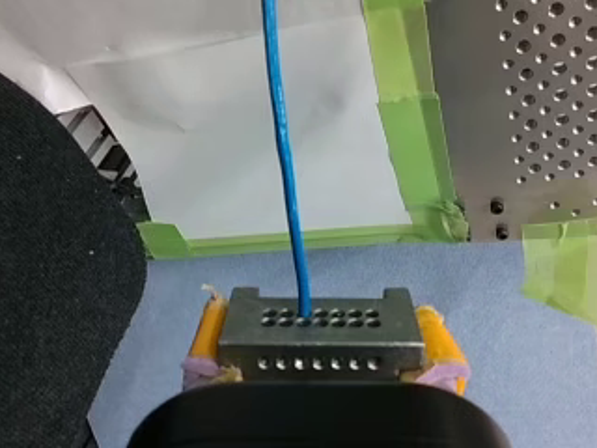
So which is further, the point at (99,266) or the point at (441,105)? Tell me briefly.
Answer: Looks like the point at (99,266).
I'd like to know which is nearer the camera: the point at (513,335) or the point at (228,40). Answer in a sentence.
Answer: The point at (228,40) is closest.
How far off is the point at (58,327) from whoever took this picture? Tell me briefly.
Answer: Around 48.7 centimetres.
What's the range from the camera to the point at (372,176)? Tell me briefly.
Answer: Roughly 46.4 centimetres from the viewpoint.
